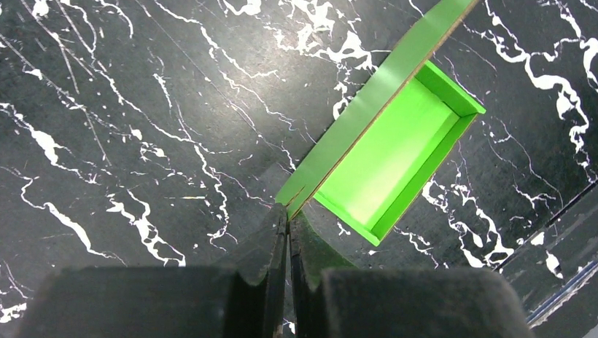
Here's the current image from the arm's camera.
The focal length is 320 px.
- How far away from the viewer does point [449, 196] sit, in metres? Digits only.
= 0.280
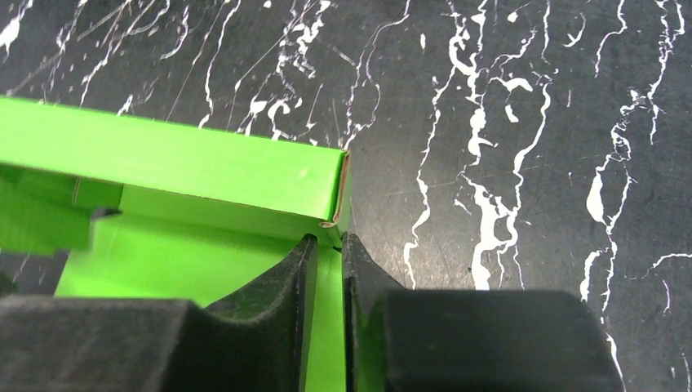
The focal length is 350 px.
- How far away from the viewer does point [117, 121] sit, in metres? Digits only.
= 0.114
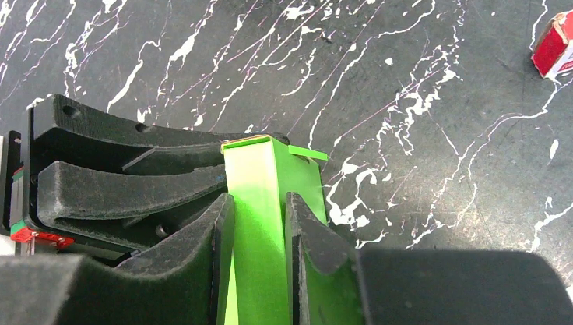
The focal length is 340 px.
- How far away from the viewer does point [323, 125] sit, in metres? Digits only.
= 0.227
